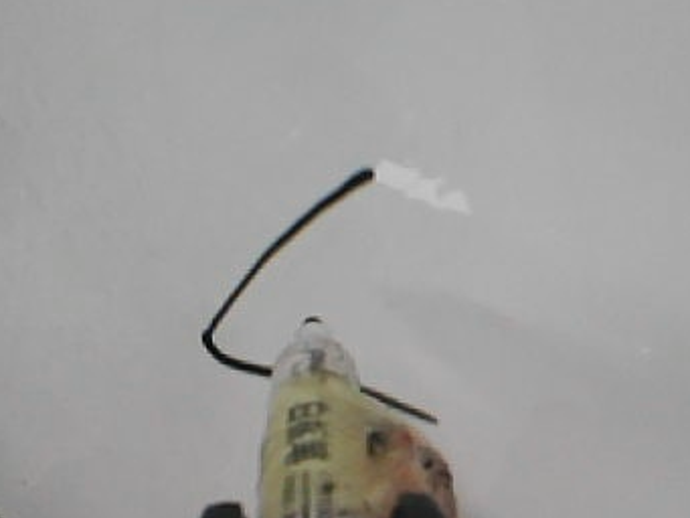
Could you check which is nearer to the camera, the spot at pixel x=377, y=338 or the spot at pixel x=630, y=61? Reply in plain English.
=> When the spot at pixel x=377, y=338 and the spot at pixel x=630, y=61 are compared by distance to the camera, the closer is the spot at pixel x=630, y=61.
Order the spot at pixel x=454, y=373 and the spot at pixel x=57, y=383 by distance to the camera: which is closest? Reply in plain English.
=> The nearer to the camera, of the spot at pixel x=454, y=373 and the spot at pixel x=57, y=383, is the spot at pixel x=454, y=373.
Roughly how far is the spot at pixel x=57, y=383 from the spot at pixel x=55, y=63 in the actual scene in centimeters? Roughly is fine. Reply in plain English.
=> The segment joining the spot at pixel x=57, y=383 and the spot at pixel x=55, y=63 has a length of 10 cm.
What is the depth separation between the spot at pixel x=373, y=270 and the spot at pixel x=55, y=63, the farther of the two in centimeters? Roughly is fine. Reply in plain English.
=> Behind the spot at pixel x=373, y=270, at a greater camera distance, sits the spot at pixel x=55, y=63, by 8 cm.
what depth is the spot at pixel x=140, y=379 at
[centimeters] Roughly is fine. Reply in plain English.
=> The estimated depth of the spot at pixel x=140, y=379 from the camera is 28 cm.
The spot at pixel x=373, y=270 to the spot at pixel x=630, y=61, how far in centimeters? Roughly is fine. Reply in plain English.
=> Measured point to point, the spot at pixel x=373, y=270 and the spot at pixel x=630, y=61 are 7 cm apart.
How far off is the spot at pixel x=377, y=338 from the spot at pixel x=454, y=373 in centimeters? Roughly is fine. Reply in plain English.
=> Straight-line distance, the spot at pixel x=454, y=373 to the spot at pixel x=377, y=338: 2 cm.
